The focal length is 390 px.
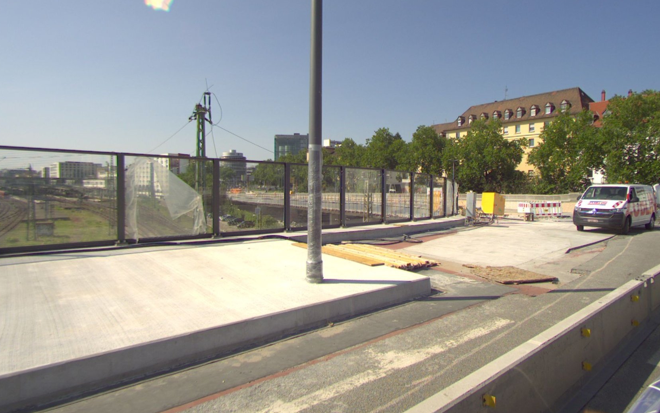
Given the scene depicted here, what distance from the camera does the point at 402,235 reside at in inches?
496

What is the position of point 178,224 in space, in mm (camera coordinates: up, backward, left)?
(-379, -8953, 3357)

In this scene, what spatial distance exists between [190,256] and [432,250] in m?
5.71

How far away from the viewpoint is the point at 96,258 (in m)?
6.81

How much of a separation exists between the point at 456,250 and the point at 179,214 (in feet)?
21.9

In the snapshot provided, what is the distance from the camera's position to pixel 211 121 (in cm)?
1984

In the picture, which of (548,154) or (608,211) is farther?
(548,154)

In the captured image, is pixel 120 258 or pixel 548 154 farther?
pixel 548 154

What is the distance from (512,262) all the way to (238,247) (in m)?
5.95

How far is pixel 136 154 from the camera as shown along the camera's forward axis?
833cm

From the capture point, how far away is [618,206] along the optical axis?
14808mm

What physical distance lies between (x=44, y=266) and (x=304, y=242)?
4.58m

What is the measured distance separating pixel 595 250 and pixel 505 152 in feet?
230

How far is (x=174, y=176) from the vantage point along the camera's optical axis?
878 cm

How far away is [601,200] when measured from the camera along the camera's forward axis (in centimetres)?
1540

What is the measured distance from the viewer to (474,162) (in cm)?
7321

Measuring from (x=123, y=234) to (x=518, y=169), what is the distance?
247ft

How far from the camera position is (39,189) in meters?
7.40

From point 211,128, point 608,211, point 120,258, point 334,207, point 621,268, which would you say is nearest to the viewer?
point 120,258

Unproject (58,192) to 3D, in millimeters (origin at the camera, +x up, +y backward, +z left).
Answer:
(263, -7568, 5054)

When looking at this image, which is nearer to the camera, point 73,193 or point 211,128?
point 73,193

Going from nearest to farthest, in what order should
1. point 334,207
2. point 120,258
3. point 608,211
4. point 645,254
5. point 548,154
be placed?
point 120,258
point 645,254
point 608,211
point 334,207
point 548,154

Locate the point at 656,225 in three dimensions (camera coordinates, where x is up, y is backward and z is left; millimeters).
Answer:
(-830, -16962, -14466)
